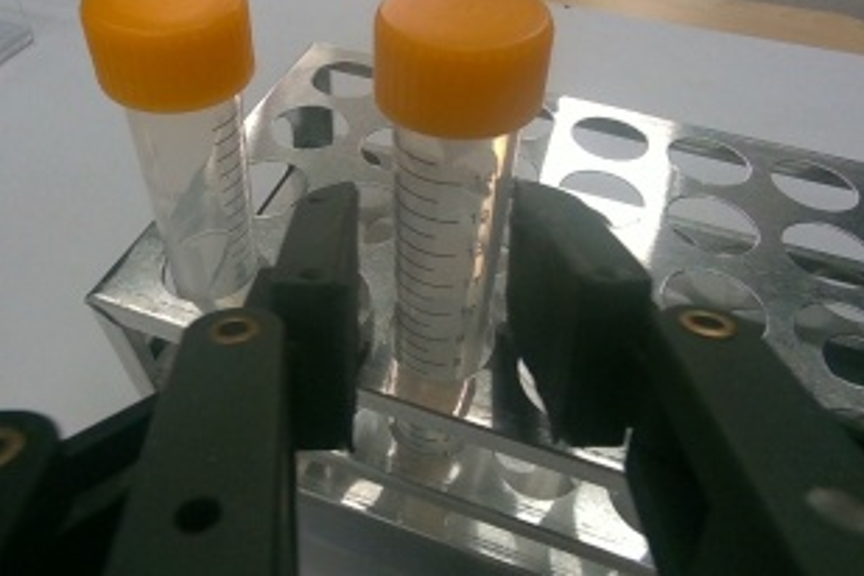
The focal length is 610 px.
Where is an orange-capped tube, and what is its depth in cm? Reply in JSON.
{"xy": [462, 29], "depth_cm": 6.7}
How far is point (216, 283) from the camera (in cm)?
10.9
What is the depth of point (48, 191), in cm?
23.7
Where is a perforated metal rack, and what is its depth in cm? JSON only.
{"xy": [809, 241], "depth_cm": 13.2}
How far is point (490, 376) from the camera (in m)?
0.094
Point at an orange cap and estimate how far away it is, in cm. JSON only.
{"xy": [163, 9], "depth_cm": 7.5}
